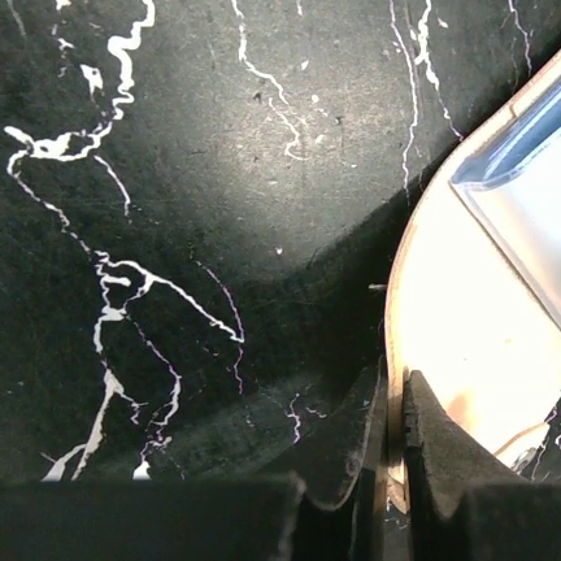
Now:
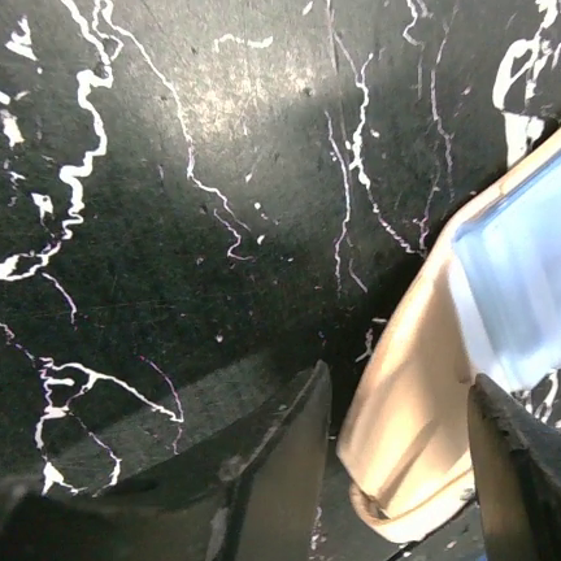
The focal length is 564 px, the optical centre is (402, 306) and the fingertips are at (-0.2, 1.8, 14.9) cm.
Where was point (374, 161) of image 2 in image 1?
[443, 57]
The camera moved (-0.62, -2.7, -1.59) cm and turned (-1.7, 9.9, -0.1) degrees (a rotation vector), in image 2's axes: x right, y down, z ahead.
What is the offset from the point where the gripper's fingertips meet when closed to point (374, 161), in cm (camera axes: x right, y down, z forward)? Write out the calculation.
Match in image 1: (443, 57)
Lens distortion: small
Without the rotation = (443, 57) rotated by (1.7, -9.9, 0.1) degrees = (346, 36)
Disparity in y = 36 - 161 = -125 px
Pixels from centre = 36 - 306 = -270 px
Depth = (focal length * move down - pixels from centre * move ahead) / disparity = (564 * (-2.7) - (-270) * (-1.59)) / (-125) = (-1522.8 - 429.3) / (-125) = -1952.1 / (-125) = 15.6 cm
Right of the camera = (x - centre x) * depth / focal length = (374 - 402) * 15.6 / 564 = -0.8 cm
Down from the camera = (y - centre y) * depth / focal length = (161 - 306) * 15.6 / 564 = -4.0 cm
Offset = (right, down, depth) - fingertips = (-0.8, -4.0, 15.6) - (-0.2, 1.8, 14.9) = (-0.6, -5.8, 0.7) cm
Would closing now pinch that exact spot? no
